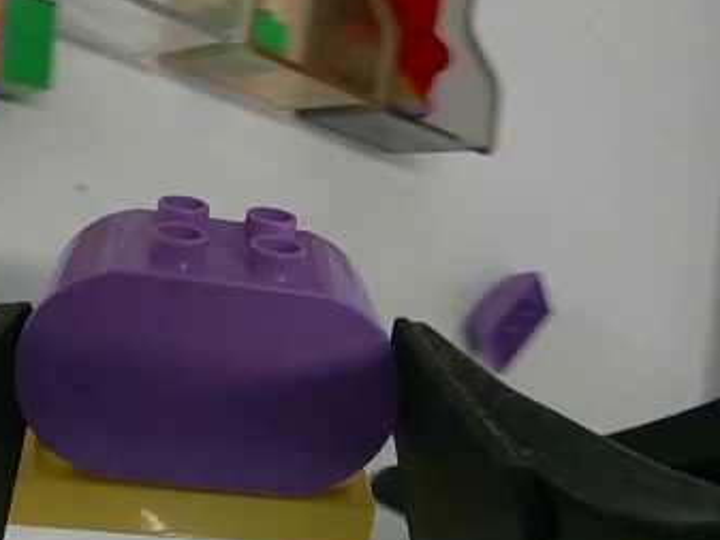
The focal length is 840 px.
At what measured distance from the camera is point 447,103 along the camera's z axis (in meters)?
0.430

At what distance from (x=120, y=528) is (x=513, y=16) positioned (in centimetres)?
47.1

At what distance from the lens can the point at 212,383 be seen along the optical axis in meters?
0.129

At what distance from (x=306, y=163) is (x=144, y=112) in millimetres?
97

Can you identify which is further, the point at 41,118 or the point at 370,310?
the point at 41,118

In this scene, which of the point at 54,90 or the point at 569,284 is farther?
the point at 569,284

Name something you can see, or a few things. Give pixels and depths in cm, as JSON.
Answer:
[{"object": "green brick", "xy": [30, 43], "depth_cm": 27.3}, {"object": "purple oval lego", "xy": [208, 359], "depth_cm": 12.7}, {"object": "yellow plate", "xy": [199, 509], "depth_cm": 14.0}, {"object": "containers", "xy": [458, 39], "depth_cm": 43.6}, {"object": "small purple brick", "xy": [507, 316], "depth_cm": 51.5}]

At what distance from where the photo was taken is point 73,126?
1.049 ft

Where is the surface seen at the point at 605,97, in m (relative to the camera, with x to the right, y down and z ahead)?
(0.176, -0.126, 0.632)

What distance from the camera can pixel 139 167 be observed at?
1.128ft

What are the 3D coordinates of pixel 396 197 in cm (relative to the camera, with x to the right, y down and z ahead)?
(1.9, -4.0, 46.5)

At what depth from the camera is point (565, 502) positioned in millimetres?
72

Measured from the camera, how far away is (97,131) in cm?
32.7

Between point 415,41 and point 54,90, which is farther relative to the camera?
point 415,41

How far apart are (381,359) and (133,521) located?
5.0 cm

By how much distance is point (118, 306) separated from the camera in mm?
122

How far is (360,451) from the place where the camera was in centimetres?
14.0

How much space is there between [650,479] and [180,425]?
74mm
